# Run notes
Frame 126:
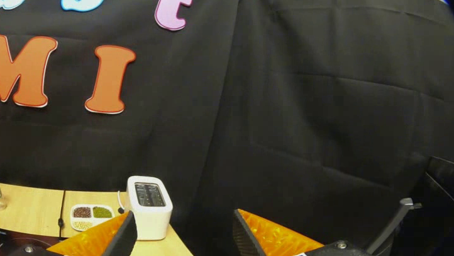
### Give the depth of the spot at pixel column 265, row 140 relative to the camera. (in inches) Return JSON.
{"value_in": 30.1}

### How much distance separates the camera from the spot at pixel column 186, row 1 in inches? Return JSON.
{"value_in": 25.3}

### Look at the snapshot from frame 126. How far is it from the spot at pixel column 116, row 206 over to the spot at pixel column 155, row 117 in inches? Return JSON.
{"value_in": 16.5}

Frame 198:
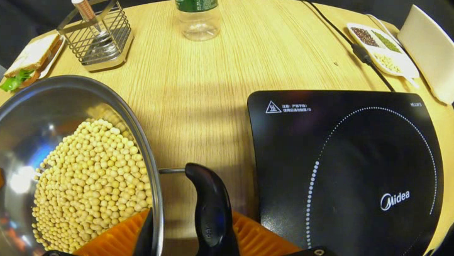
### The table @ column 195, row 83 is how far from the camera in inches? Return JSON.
{"value_in": 8.5}

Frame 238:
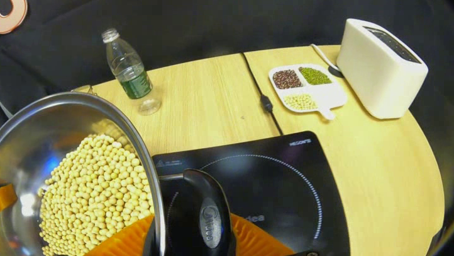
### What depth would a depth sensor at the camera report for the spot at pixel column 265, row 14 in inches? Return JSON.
{"value_in": 18.1}

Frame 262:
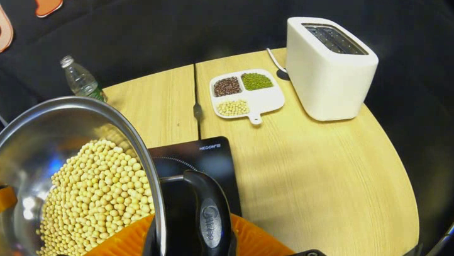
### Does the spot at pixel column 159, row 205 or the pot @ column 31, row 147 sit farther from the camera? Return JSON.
{"value": "pot @ column 31, row 147"}

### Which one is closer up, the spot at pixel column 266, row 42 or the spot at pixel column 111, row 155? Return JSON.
{"value": "spot at pixel column 111, row 155"}

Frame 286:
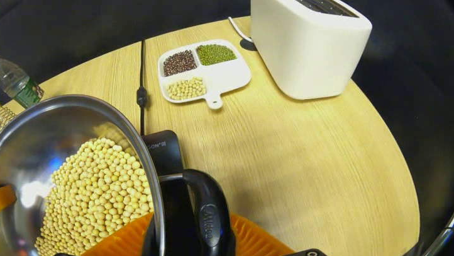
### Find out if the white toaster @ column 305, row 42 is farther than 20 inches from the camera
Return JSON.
{"value": false}

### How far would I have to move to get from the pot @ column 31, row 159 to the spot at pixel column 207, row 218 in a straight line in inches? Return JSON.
{"value_in": 8.9}

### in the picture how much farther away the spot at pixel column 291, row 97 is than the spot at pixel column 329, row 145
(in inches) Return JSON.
{"value_in": 1.6}

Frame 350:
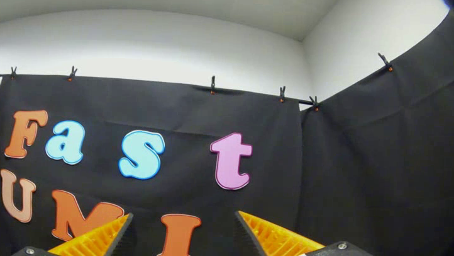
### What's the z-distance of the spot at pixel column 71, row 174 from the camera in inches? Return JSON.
{"value_in": 20.2}

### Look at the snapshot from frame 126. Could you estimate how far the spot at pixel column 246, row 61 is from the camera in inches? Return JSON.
{"value_in": 33.3}

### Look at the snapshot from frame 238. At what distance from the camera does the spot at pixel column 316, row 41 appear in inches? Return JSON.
{"value_in": 21.2}

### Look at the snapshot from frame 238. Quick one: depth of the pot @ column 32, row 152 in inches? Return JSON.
{"value_in": 5.9}

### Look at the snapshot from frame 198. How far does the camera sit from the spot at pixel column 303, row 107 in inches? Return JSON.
{"value_in": 6.8}

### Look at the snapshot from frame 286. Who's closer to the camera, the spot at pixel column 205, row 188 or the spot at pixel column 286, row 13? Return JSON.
{"value": "spot at pixel column 205, row 188"}

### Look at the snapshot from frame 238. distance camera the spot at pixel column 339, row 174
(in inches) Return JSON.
{"value_in": 9.5}

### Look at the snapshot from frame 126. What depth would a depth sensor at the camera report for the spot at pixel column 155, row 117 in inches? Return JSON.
{"value_in": 29.1}

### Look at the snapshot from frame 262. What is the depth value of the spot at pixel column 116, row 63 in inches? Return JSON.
{"value_in": 20.3}

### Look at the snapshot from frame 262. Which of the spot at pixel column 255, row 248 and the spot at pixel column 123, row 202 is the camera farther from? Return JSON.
{"value": "spot at pixel column 123, row 202"}

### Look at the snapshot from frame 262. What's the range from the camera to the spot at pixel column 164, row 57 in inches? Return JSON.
{"value_in": 21.1}

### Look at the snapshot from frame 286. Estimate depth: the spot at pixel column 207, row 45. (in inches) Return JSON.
{"value_in": 12.8}

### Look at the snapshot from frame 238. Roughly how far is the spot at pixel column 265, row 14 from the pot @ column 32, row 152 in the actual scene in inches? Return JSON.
{"value_in": 23.6}

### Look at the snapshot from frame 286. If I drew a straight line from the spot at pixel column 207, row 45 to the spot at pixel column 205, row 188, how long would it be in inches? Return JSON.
{"value_in": 11.5}

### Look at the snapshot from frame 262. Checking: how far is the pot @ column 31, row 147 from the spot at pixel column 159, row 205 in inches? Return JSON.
{"value_in": 7.7}

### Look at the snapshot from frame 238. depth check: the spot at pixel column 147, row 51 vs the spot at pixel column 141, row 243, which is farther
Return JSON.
{"value": "spot at pixel column 147, row 51"}

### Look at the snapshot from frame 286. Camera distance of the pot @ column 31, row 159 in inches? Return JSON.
{"value_in": 6.0}

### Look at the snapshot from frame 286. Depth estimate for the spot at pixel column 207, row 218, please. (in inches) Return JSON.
{"value_in": 4.1}

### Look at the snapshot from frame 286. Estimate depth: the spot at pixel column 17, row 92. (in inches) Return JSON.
{"value_in": 6.5}

